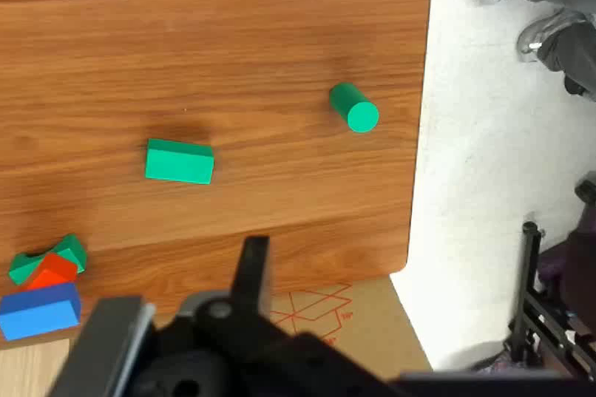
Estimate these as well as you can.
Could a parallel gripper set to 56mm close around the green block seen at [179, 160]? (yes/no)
Yes.
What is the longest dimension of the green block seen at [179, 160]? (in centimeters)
It's 5.9cm long.
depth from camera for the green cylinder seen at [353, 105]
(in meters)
Around 0.490m.
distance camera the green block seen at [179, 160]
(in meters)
It's roughly 0.497m from the lens.
